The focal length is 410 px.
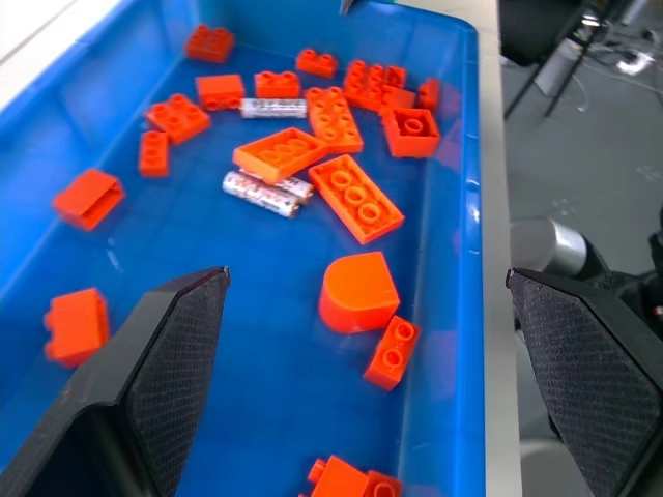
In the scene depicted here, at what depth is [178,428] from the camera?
70mm

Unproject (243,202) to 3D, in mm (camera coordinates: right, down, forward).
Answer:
(-53, -30, 247)

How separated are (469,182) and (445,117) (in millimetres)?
89

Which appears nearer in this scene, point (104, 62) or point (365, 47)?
point (104, 62)

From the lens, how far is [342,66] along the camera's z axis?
32.8cm

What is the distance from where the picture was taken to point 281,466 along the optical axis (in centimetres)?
17.2

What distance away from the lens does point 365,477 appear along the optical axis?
161mm

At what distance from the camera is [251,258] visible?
22.8 centimetres

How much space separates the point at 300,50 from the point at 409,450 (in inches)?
11.64

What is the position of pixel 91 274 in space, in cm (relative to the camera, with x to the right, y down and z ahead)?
(-12.4, 1.2, 20.8)

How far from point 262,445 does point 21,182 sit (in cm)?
16.9

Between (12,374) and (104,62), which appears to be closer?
(12,374)

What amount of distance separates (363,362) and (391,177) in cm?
12.9

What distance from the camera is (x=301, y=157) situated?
0.809 ft

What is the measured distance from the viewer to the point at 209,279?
0.089m

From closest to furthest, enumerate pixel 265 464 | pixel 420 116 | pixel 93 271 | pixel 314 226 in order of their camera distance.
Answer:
1. pixel 265 464
2. pixel 93 271
3. pixel 314 226
4. pixel 420 116

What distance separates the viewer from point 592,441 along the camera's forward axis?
0.070 m

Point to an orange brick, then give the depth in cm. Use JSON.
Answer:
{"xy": [280, 155], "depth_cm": 24.6}
